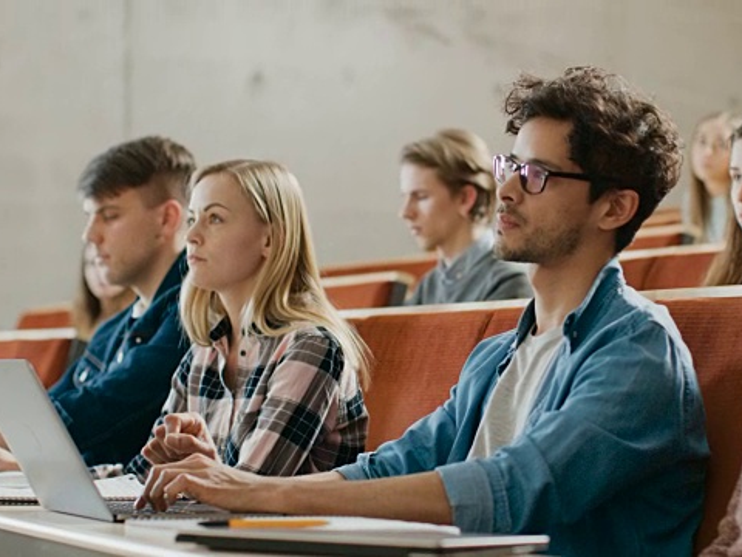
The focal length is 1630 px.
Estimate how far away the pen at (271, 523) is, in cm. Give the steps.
Opposite edges: (199, 523), (328, 523)
True size parallel to the image plane ≈ 11.2 cm
Size in the image = 328 - 199 = 129 px
Depth = focal length × true size / size in the image = 1630 × 11.2 / 129 = 141.5 cm
